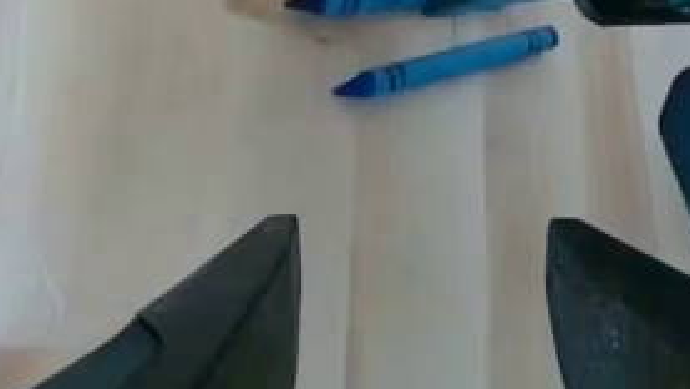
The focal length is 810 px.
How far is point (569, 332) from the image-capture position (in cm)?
9.8

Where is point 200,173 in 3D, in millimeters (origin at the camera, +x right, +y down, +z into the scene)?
(-36, -6, 202)

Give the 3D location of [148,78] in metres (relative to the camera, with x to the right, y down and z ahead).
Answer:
(-0.049, -0.029, 0.201)

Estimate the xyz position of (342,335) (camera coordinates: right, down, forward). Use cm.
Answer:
(-0.1, 3.6, 21.2)

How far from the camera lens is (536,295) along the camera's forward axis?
0.249 meters

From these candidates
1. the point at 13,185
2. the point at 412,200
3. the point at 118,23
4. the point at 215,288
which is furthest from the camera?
the point at 412,200

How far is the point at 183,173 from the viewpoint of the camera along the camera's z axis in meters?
0.200

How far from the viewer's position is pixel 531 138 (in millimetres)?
264

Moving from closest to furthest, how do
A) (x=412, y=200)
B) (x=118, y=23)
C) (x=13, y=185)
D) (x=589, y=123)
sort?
(x=13, y=185)
(x=118, y=23)
(x=412, y=200)
(x=589, y=123)

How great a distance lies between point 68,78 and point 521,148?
5.59 inches

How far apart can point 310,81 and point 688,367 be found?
16.6 cm

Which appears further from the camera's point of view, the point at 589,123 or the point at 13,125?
the point at 589,123

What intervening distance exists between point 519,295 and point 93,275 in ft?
0.412

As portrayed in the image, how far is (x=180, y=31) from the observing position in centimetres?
20.8

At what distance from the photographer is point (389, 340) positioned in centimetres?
21.9

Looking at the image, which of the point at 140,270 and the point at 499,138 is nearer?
the point at 140,270

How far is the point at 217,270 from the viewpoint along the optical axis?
0.088m

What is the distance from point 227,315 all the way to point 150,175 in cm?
12.5

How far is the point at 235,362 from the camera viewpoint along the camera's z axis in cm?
7.1

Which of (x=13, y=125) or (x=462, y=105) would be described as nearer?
(x=13, y=125)

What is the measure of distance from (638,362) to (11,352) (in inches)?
5.30

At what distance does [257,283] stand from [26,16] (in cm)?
13.4

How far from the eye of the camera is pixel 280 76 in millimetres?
220
